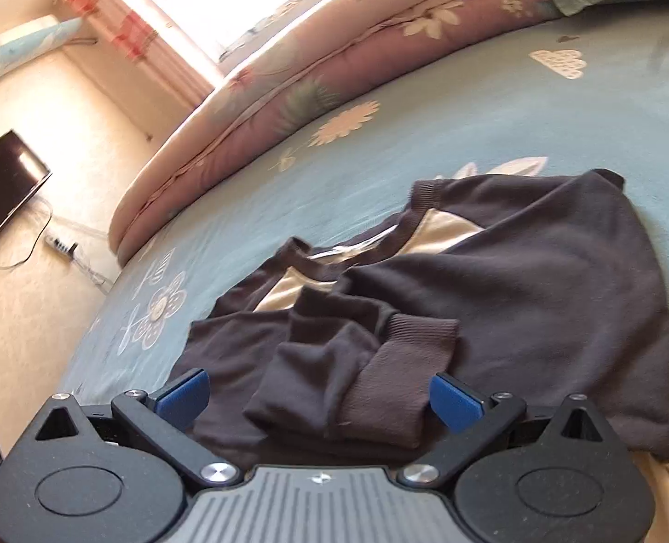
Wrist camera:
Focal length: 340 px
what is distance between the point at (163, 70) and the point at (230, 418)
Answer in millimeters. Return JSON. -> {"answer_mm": 2573}
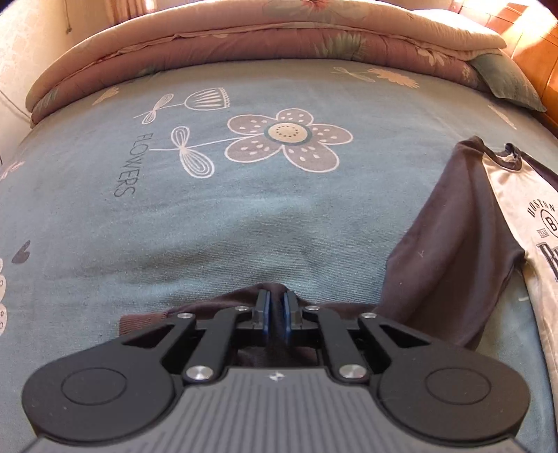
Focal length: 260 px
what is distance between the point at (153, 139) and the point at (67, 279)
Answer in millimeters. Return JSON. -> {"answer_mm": 235}
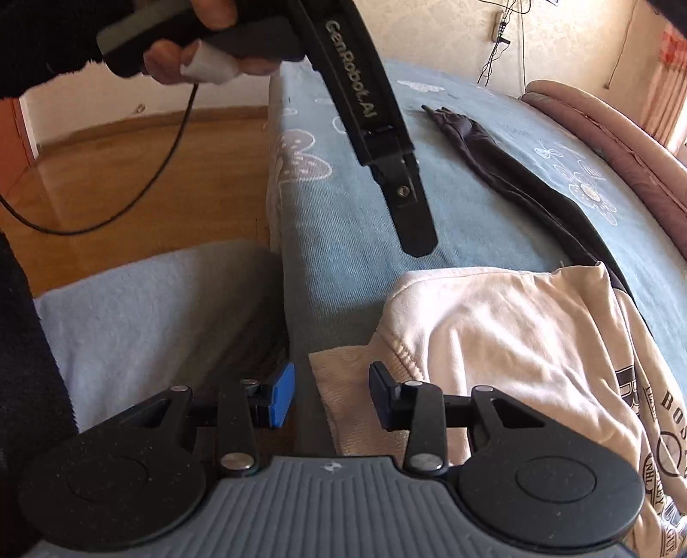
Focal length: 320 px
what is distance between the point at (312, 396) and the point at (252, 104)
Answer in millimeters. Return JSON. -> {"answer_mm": 1660}
